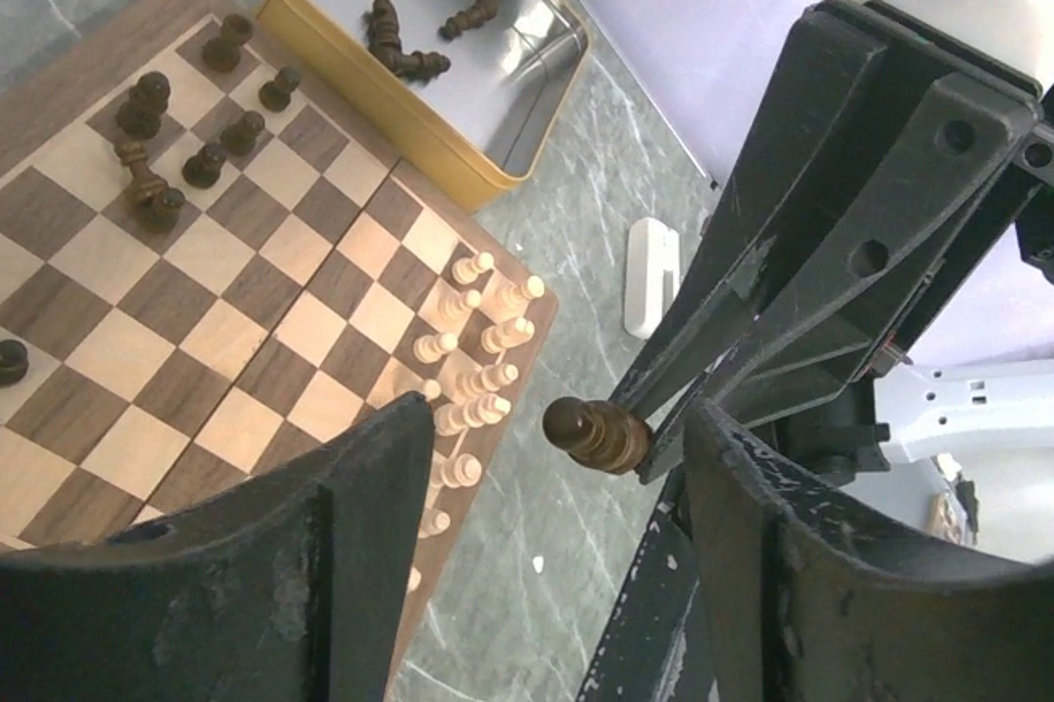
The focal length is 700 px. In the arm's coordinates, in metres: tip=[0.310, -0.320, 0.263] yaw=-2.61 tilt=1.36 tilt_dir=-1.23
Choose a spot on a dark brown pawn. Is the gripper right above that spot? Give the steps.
Dark brown pawn: pixel (221, 52)
Where the gripper would land: (218, 502)
Error right in the picture ≈ -0.048 m
Error up in the picture ≈ 0.215 m
Picture right, in the arm's axes = (cos(yaw), sin(yaw)) = (cos(-2.61), sin(-2.61)) = (-0.862, -0.507)
Picture up, in the arm's axes = (-sin(yaw), cos(yaw)) = (0.507, -0.862)
Move = error right * picture right + error up * picture up = -0.048 * (-0.862, -0.507) + 0.215 * (0.507, -0.862) = (0.150, -0.161) m
New position = tip + move = (0.310, -0.320) + (0.150, -0.161) = (0.460, -0.481) m
Distance to move = sqrt(0.150^2 + (-0.161)^2) = 0.220 m
Lined up (within 0.02 m)? 0.220 >= 0.02, so no
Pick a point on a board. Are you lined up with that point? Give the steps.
Board: pixel (217, 334)
Where the gripper would land: (218, 502)
Error right in the picture ≈ -0.016 m
Error up in the picture ≈ 0.075 m
Picture right, in the arm's axes = (cos(yaw), sin(yaw)) = (cos(-2.61), sin(-2.61)) = (-0.862, -0.507)
Picture up, in the arm's axes = (-sin(yaw), cos(yaw)) = (0.507, -0.862)
Move = error right * picture right + error up * picture up = -0.016 * (-0.862, -0.507) + 0.075 * (0.507, -0.862) = (0.052, -0.057) m
New position = tip + move = (0.310, -0.320) + (0.052, -0.057) = (0.362, -0.377) m
Distance to move = sqrt(0.052^2 + (-0.057)^2) = 0.077 m
Lined up (within 0.02 m)? 0.077 >= 0.02, so no
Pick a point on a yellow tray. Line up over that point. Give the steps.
Yellow tray: pixel (497, 81)
Where the gripper would land: (218, 502)
Error right in the picture ≈ 0.140 m
Error up in the picture ≈ 0.333 m
Picture right, in the arm's axes = (cos(yaw), sin(yaw)) = (cos(-2.61), sin(-2.61)) = (-0.862, -0.507)
Picture up, in the arm's axes = (-sin(yaw), cos(yaw)) = (0.507, -0.862)
Move = error right * picture right + error up * picture up = 0.140 * (-0.862, -0.507) + 0.333 * (0.507, -0.862) = (0.048, -0.358) m
New position = tip + move = (0.310, -0.320) + (0.048, -0.358) = (0.358, -0.678) m
Distance to move = sqrt(0.048^2 + (-0.358)^2) = 0.361 m
Lined up to begin with (within 0.02 m)? 0.361 >= 0.02, so no
